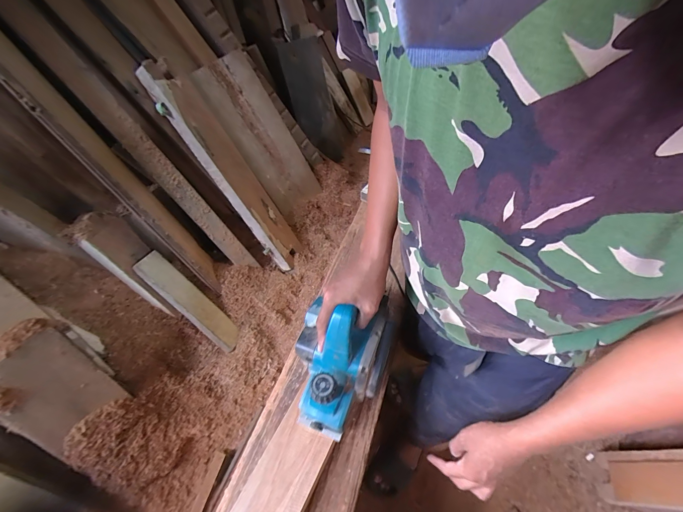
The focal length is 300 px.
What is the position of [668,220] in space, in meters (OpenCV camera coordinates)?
(0.170, -0.018, 0.157)

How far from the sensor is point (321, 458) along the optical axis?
0.468 meters

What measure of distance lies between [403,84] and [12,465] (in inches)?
45.60

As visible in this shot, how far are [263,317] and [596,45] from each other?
1154 millimetres

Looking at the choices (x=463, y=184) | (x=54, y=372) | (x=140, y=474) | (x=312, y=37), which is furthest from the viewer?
(x=312, y=37)

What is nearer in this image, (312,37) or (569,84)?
(569,84)

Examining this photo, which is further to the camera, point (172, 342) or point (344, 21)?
point (172, 342)

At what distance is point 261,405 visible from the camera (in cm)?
103.1

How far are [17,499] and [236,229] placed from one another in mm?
903

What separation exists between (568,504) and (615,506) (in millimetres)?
138

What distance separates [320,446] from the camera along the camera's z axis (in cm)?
47.7

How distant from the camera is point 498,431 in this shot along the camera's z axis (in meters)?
0.441

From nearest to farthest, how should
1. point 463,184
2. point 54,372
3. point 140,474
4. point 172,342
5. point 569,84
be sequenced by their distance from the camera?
point 569,84
point 463,184
point 54,372
point 140,474
point 172,342

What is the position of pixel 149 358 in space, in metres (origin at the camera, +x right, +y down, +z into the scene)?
(-0.643, 0.342, 1.010)

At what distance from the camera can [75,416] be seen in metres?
0.817

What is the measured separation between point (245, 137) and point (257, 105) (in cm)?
14.4

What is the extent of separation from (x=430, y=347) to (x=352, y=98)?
1979mm

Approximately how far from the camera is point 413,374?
1.200 meters

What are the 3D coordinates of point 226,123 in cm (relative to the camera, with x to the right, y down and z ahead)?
(-41.5, -47.6, 109.0)

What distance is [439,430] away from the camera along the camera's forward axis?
23.64 inches

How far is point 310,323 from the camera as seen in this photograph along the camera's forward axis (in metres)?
0.544

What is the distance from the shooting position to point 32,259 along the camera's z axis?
858 millimetres

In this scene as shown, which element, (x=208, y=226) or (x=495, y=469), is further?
(x=208, y=226)
